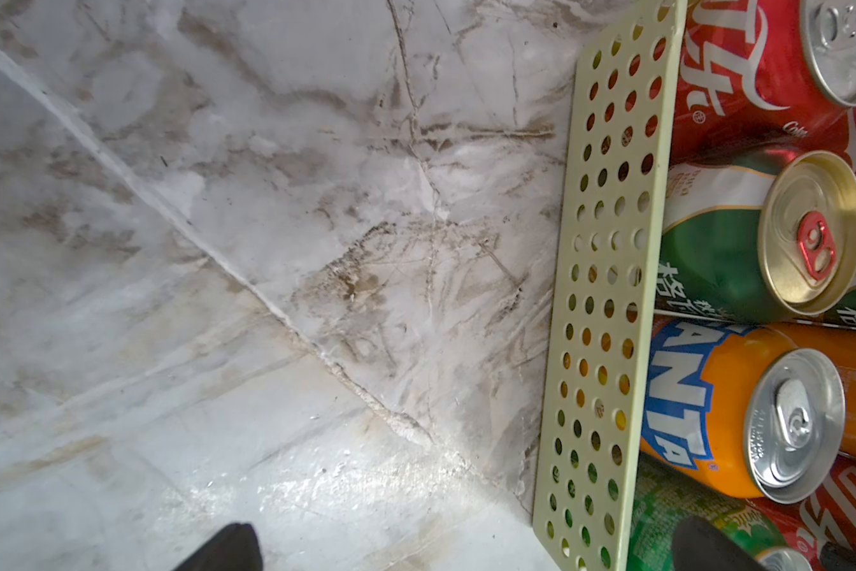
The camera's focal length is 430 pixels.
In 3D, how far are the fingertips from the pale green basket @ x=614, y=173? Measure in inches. 6
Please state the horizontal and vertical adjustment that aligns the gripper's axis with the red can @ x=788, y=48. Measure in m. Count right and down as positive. (0.11, -0.09)
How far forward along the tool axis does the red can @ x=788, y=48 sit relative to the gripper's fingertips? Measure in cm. 10
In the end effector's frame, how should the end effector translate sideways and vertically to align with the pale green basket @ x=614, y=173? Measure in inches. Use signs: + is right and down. (3, -2)
